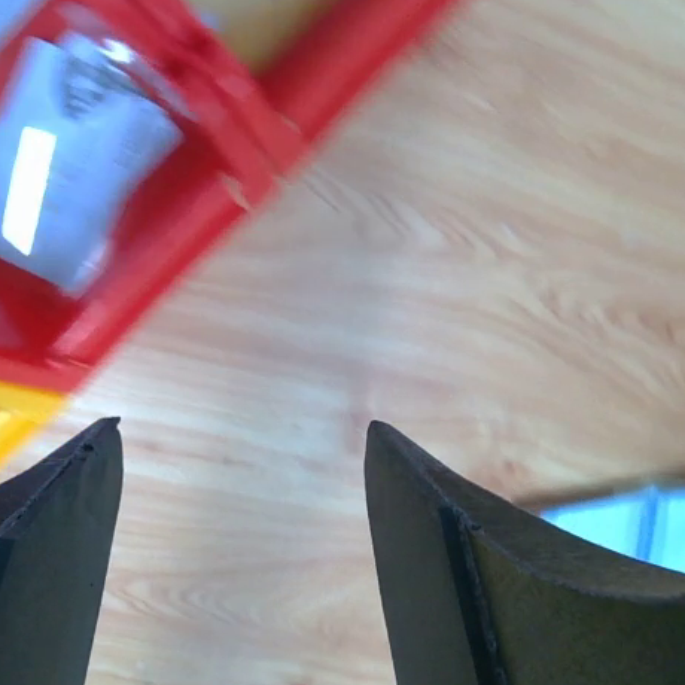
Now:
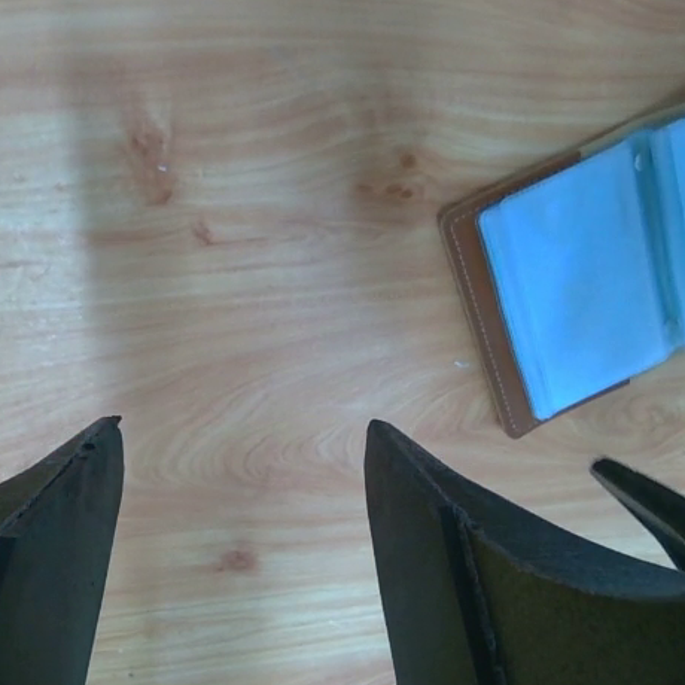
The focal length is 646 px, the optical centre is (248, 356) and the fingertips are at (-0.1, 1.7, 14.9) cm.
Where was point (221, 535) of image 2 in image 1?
[295, 669]
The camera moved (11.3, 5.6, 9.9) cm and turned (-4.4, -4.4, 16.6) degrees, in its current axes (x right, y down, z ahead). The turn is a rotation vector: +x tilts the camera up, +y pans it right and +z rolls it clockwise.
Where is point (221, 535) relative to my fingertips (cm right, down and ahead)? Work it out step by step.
In image 1: (295, 669)
Lens distortion: small
Without the rotation = (295, 669) rotated by (4.4, 4.4, -16.6) degrees = (421, 582)
Shift in x = 421 - 221 = 200 px
Pixels from centre = 421 - 248 = 173 px
Depth = (focal length * move right - pixels from centre * move ahead) / shift = (646 * 11.3 - 173 * 9.9) / 200 = (7299.8 - 1712.7) / 200 = 5587.1 / 200 = 27.9 cm
Right of the camera = (x - centre x) * depth / focal length = (221 - 248) * 27.9 / 646 = -1.2 cm
Down from the camera = (y - centre y) * depth / focal length = (535 - 356) * 27.9 / 646 = 7.7 cm
Offset = (right, down, depth) - fingertips = (-1.2, 7.7, 27.9) - (-0.1, 1.7, 14.9) = (-1.1, 6.0, 13.0) cm
Between the fingers? no
